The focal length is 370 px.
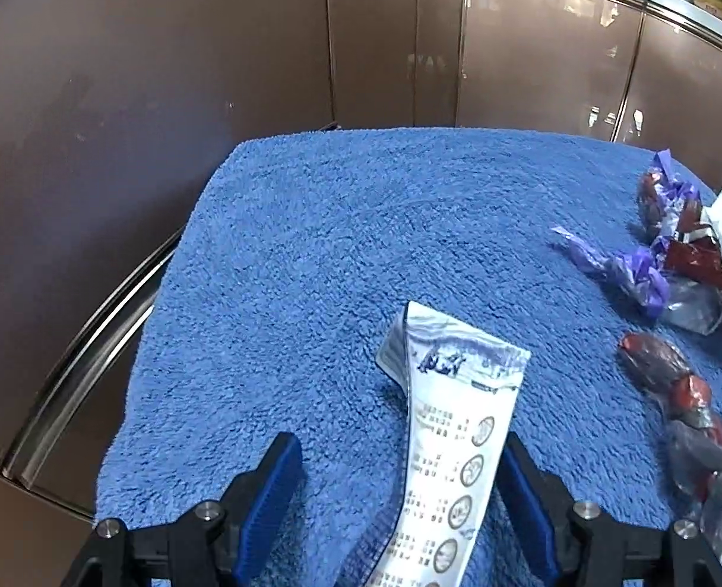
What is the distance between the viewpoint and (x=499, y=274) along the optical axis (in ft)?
0.628

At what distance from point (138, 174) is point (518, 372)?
1.005ft

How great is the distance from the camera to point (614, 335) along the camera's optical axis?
0.517 feet

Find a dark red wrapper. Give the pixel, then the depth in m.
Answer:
[681,407], 0.109 m

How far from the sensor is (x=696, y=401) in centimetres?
10.4

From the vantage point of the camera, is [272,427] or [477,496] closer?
[477,496]

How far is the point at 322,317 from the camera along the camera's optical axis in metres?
0.177

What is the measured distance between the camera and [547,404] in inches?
5.37

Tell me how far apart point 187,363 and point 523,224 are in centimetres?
21.7

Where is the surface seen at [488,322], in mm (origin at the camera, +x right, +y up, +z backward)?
(62, -14, -169)

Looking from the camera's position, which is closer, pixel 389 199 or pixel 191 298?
pixel 191 298

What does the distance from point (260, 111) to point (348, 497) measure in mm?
375

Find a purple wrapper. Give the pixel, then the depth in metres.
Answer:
[623, 268], 0.162 metres

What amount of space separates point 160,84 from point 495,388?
323 millimetres

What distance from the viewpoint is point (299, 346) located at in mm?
166

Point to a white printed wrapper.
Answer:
(439, 494)

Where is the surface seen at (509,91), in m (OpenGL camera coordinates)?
(0.374, 0.556, -0.809)

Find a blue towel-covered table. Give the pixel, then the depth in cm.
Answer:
(314,274), 19.9 cm

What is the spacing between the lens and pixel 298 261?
0.679 feet

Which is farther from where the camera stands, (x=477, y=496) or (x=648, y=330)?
(x=648, y=330)

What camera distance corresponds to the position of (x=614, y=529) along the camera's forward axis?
2.11 inches
